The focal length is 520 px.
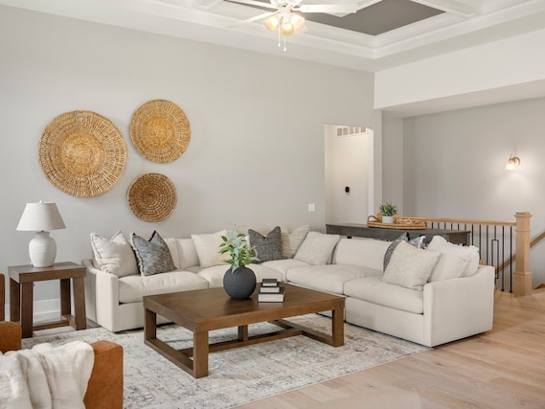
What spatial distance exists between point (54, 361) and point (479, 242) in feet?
23.1

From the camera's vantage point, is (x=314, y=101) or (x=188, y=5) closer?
(x=188, y=5)

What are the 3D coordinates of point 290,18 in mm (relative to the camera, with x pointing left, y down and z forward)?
(-147, -1504, 4180)

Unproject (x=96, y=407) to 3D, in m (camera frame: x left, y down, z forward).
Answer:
(0.81, 0.93, 2.36)

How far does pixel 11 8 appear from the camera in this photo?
498 cm

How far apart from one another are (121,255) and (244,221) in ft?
6.59

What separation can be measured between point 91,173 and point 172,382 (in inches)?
110

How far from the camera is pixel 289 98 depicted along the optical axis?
6982mm

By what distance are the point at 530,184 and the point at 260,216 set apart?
3914 millimetres

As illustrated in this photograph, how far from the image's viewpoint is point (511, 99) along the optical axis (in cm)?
717

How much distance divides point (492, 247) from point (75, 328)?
5.86 meters

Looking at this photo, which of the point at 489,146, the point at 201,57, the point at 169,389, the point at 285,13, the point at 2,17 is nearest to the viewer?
the point at 169,389

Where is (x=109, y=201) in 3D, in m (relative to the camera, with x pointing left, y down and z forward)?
(1.76, -0.03, 5.57)

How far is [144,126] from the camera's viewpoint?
5771 mm

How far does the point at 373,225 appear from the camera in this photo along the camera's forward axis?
21.7ft

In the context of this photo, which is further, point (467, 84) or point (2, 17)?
point (467, 84)

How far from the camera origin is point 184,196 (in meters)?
6.10

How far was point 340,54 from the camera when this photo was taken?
22.0ft

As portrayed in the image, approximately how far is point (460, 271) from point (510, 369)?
0.94m

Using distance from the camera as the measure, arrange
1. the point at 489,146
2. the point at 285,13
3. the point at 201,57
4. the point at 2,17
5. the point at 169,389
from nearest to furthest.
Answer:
the point at 169,389 < the point at 285,13 < the point at 2,17 < the point at 201,57 < the point at 489,146

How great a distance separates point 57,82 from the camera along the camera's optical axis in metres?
5.25

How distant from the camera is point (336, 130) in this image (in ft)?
30.7

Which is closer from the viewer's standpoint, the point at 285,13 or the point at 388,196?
the point at 285,13
